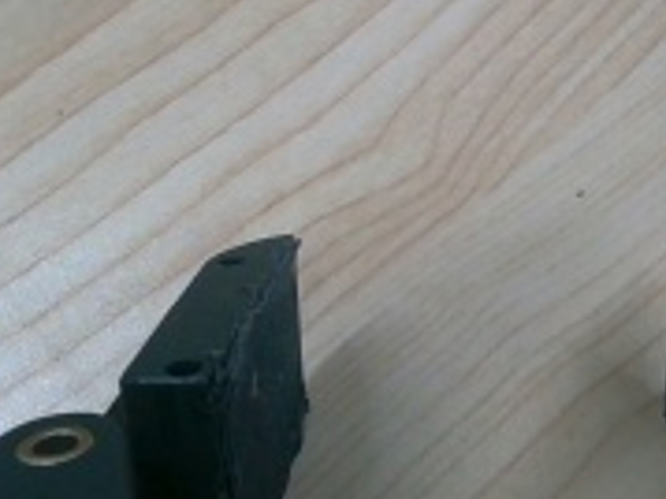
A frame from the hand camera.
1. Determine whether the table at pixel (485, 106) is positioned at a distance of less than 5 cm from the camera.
no
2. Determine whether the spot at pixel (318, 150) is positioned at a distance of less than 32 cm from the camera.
yes
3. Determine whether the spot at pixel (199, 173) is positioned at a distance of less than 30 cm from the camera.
yes
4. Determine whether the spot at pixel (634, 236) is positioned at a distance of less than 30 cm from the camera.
yes
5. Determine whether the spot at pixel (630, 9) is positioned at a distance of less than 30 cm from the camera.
yes
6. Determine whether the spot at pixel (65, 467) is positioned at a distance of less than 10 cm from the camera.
yes
